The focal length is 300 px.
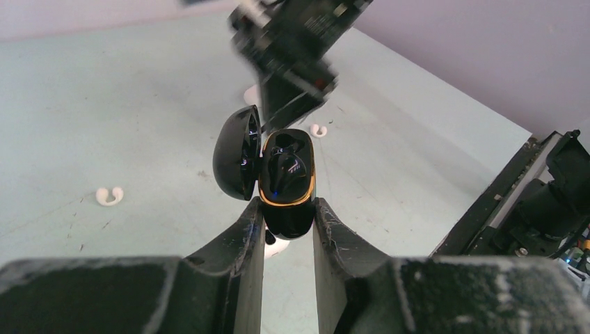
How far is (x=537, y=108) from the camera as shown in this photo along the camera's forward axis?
0.63m

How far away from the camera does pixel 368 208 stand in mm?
407

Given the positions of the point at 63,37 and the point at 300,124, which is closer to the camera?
the point at 300,124

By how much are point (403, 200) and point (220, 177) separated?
370 mm

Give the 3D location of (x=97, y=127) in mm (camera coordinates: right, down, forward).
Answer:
(-281, -56, 418)

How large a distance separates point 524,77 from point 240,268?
0.77m

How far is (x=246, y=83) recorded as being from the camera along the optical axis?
552mm

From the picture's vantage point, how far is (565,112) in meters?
0.60

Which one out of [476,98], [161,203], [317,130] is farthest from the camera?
[476,98]

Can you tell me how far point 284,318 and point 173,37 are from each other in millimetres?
581

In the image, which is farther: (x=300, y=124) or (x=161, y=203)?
(x=300, y=124)

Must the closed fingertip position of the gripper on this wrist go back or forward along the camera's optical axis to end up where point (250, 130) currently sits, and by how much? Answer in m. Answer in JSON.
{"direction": "back", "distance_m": 0.026}

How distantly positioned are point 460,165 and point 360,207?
0.22m

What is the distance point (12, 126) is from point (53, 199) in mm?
147

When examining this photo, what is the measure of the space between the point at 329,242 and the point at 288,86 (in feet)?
0.66

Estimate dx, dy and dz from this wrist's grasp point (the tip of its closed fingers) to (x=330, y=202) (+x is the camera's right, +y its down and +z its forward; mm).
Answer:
(48, 29, 254)

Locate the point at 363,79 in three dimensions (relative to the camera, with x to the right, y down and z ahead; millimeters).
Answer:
(142, -188, 637)

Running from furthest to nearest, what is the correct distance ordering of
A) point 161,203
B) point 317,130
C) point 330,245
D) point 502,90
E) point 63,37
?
point 502,90 → point 63,37 → point 317,130 → point 161,203 → point 330,245

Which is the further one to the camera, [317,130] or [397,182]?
[317,130]

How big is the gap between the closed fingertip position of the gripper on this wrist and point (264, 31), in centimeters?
14.9

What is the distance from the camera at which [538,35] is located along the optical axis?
1.907ft

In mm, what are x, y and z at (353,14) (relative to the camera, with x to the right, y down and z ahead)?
(44, -122, 236)

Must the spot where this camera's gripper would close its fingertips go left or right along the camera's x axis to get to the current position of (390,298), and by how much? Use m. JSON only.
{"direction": "right", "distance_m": 0.016}

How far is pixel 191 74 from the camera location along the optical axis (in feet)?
1.78

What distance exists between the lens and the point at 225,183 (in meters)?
0.11

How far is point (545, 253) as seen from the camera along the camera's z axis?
0.39m

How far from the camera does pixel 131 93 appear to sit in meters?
0.48
